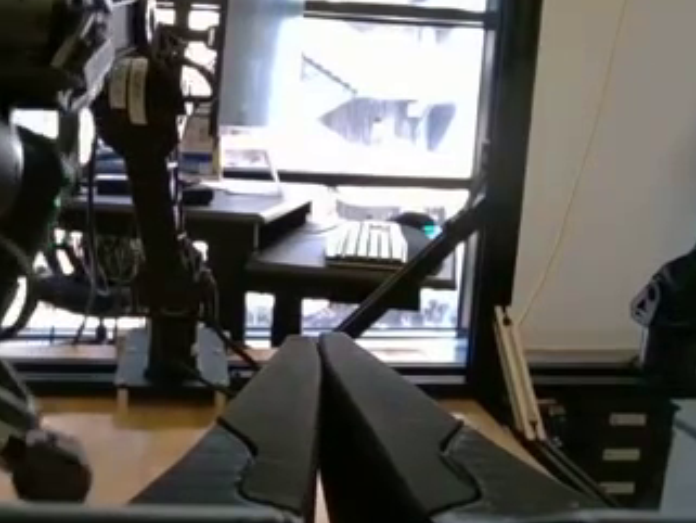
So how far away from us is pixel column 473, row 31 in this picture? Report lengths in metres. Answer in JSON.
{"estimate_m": 3.23}
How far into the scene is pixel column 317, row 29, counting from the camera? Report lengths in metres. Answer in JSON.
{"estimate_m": 3.06}
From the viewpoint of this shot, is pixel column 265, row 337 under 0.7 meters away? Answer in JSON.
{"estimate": false}
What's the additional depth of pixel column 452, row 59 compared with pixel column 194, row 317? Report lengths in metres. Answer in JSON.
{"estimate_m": 2.49}
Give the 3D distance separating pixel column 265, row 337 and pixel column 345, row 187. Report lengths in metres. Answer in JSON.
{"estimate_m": 2.03}
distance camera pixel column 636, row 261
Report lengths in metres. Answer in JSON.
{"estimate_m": 3.31}
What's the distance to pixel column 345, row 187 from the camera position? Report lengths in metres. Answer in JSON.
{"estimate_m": 3.23}
